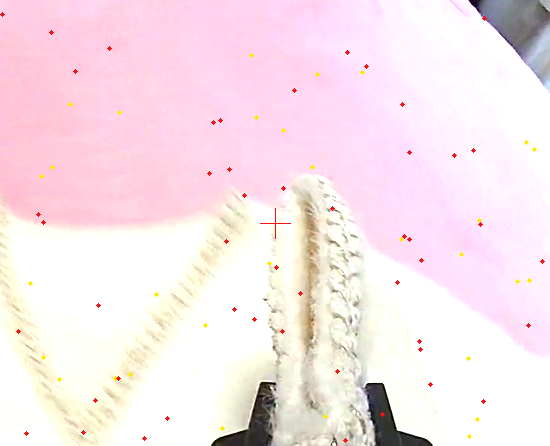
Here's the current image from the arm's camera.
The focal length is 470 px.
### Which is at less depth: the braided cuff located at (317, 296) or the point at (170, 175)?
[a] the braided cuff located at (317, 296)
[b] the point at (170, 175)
[a]

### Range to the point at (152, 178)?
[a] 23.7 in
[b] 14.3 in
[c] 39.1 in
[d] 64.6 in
[b]

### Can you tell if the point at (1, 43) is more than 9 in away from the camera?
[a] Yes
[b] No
[a]

